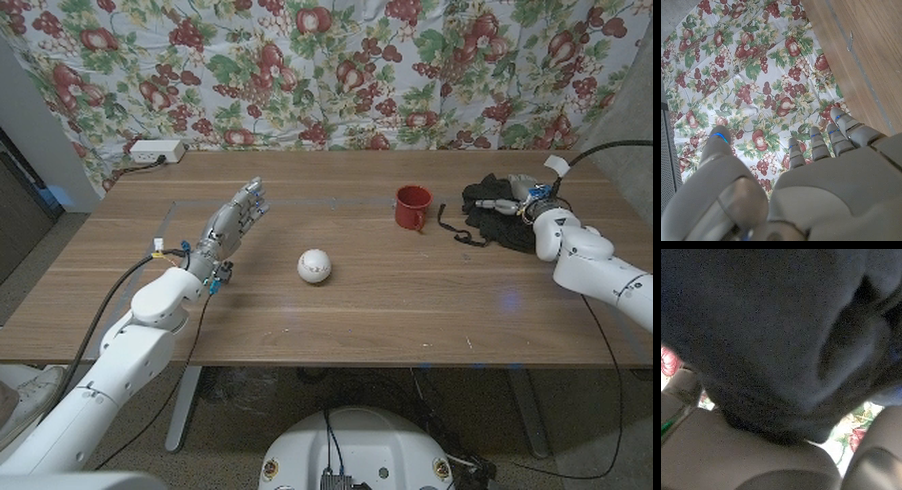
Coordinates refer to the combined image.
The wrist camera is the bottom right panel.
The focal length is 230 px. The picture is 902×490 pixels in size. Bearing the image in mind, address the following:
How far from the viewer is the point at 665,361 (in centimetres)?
48.5

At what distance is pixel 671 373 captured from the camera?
484 millimetres

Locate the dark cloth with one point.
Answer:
(822, 276)

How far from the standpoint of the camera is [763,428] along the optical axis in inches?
2.64

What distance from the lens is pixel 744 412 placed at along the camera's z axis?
0.218 feet
